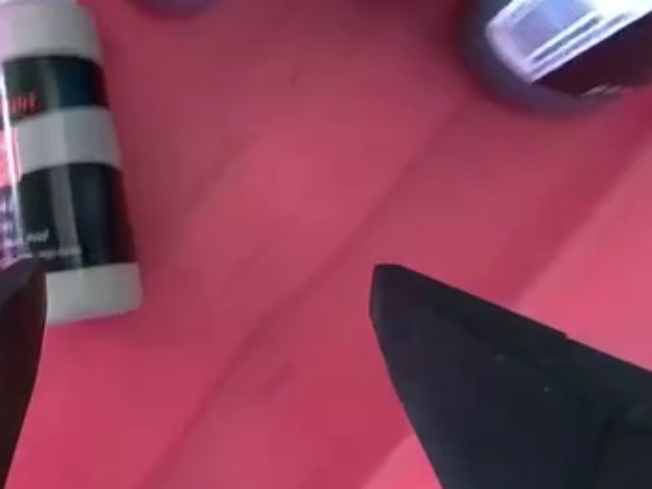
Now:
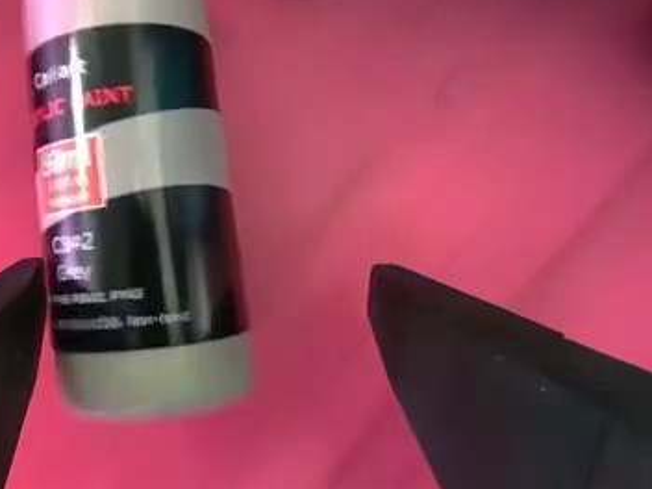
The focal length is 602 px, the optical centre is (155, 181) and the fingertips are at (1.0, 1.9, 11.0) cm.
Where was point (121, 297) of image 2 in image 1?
[34, 239]
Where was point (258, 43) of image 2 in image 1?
[146, 57]
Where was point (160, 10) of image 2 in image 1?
[60, 42]
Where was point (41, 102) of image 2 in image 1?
out of view
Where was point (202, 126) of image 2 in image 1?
[91, 121]
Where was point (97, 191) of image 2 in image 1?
[16, 170]
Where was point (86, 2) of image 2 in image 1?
[8, 39]
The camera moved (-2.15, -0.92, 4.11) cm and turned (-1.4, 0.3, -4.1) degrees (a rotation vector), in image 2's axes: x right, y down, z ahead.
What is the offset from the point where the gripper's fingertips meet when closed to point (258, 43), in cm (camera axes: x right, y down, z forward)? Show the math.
In image 1: (146, 57)
Lens distortion: small
Corrected for the turn = (146, 57) rotated by (1.4, -0.3, 4.1) degrees = (152, 41)
Shift in x = 152 - 258 = -106 px
Pixels from centre = 152 - 155 = -3 px
Depth = (focal length * move right - pixels from centre * move ahead) / shift = (602 * (-2.15) - (-3) * 4.11) / (-106) = (-1294.3 - (-12.33)) / (-106) = -1281.97 / (-106) = 12.1 cm
Right of the camera = (x - centre x) * depth / focal length = (258 - 155) * 12.1 / 602 = 2.1 cm
Down from the camera = (y - centre y) * depth / focal length = (43 - 181) * 12.1 / 602 = -2.8 cm
From the fingertips = (right, down, depth) - fingertips = (2.1, -2.8, 12.1) - (1.0, 1.9, 11.0) = (1.1, -4.7, 1.1) cm
If I closed now, would that point be between the fingertips? no
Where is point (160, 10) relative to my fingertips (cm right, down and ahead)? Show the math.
In image 1: (60, 42)
Lens distortion: small
Corrected for the turn = (60, 42) rotated by (1.4, -0.3, 4.1) degrees = (67, 20)
Shift in x = 67 - 160 = -93 px
Pixels from centre = 67 - 155 = -88 px
Depth = (focal length * move right - pixels from centre * move ahead) / shift = (602 * (-2.15) - (-88) * 4.11) / (-93) = (-1294.3 - (-361.68)) / (-93) = -932.62 / (-93) = 10.0 cm
Right of the camera = (x - centre x) * depth / focal length = (160 - 155) * 10.0 / 602 = 0.1 cm
Down from the camera = (y - centre y) * depth / focal length = (10 - 181) * 10.0 / 602 = -2.8 cm
From the fingertips = (right, down, depth) - fingertips = (0.1, -2.8, 10.0) - (1.0, 1.9, 11.0) = (-0.9, -4.7, -1.0) cm
If I closed now, would that point be between the fingertips? no
